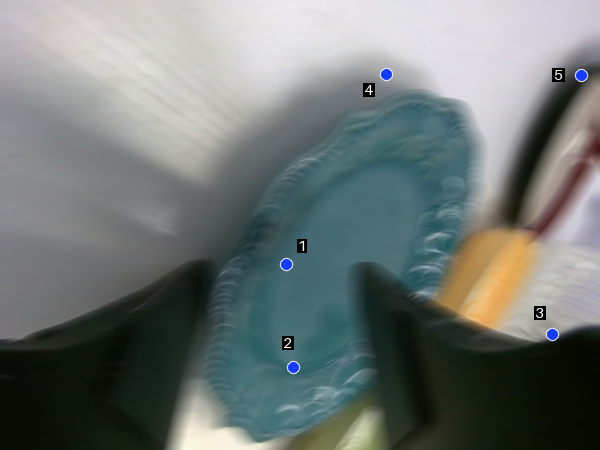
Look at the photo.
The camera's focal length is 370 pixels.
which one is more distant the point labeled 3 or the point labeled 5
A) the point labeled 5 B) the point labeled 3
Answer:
B
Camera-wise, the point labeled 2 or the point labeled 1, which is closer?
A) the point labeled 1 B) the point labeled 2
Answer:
A
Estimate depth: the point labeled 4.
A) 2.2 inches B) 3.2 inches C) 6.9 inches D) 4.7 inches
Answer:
C
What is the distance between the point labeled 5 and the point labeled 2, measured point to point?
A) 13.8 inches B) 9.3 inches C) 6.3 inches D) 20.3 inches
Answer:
A
